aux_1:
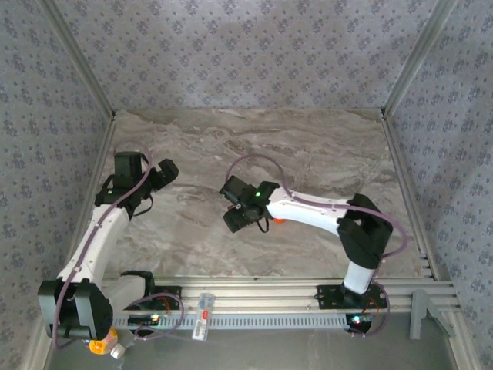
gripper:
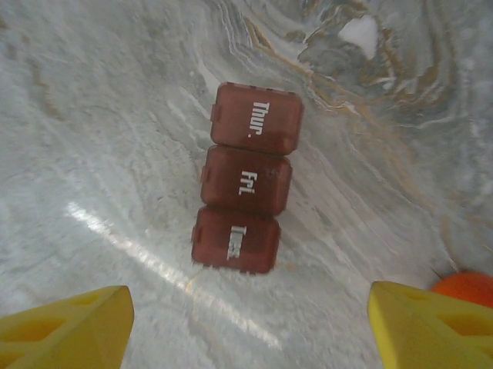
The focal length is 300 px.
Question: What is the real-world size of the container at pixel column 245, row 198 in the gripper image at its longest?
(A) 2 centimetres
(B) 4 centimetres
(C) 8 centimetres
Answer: B

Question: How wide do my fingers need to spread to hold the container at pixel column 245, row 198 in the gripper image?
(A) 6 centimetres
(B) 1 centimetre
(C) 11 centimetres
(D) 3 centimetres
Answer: D

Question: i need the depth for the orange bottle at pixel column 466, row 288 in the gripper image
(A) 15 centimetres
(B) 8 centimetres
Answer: A

